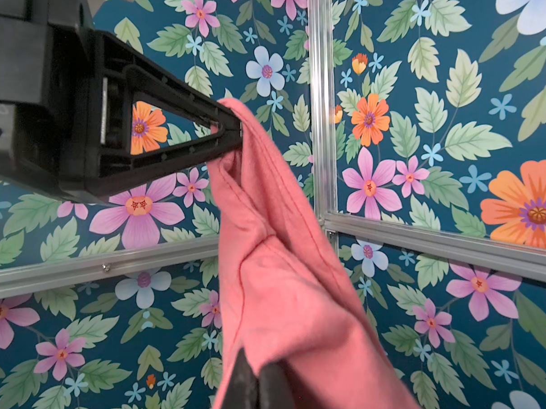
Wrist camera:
[request] Answer this for the image: pixel (134, 58) closer to the camera than pixel (38, 86)? True or false?
[reply] false
[request] does the camera sit more than 30 centimeters from pixel (207, 406)
True or false?
[reply] true
[request] Along the viewing direction, how far away is pixel (158, 302) (cm)? Just the number.
[reply] 51.9
[request] What's the as-the-crow-flies distance from pixel (207, 406) to pixel (134, 58) (cm)? Just the number.
[reply] 62.2
[request] Determine the distance from pixel (465, 80) to pixel (189, 22). Use cm. Just the number.
[reply] 43.2
[request] How far off is pixel (116, 96) from whoever took this picture (cm)? Just the number.
[reply] 13.1
